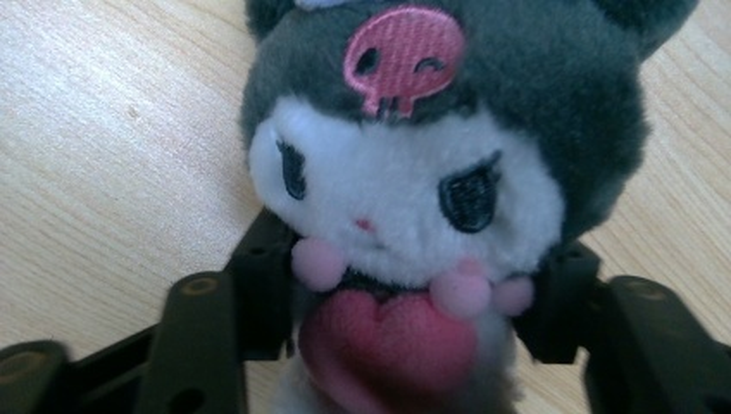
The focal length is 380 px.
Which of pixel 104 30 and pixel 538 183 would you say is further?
pixel 104 30

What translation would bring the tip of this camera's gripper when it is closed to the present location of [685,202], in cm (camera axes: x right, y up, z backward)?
(9.6, 0.8, -0.9)

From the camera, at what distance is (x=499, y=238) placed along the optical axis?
69 millimetres

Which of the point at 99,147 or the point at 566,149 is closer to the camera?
the point at 566,149

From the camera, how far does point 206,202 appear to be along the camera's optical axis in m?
0.10

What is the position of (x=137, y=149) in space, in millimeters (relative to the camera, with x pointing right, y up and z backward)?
(-60, 15, -98)

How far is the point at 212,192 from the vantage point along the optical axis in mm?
103

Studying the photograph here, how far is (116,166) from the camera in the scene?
99 millimetres

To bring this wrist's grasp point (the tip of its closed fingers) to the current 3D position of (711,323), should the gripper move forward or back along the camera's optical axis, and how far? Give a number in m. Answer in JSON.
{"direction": "forward", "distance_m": 0.023}

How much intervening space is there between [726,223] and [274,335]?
0.15 m

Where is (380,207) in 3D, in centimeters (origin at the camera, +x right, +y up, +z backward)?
(0.3, 0.0, -6.9)

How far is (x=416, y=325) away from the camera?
2.76 inches

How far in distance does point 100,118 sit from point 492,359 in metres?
0.11

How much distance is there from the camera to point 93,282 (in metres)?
0.11

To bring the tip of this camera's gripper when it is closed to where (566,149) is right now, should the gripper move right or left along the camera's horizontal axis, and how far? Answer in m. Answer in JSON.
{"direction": "right", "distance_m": 0.025}

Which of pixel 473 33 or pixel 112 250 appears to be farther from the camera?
pixel 112 250

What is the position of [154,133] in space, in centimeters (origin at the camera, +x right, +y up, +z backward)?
(-5.5, 1.9, -9.8)

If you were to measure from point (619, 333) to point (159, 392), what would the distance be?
0.07 m

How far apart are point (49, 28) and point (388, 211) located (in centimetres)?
9.3

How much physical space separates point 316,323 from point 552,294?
0.05 m

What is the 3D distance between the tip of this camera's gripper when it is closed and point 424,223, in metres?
0.04

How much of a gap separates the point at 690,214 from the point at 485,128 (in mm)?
107

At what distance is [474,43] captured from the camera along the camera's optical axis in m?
0.06

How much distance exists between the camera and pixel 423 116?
0.212 feet

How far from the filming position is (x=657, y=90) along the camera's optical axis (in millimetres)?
110
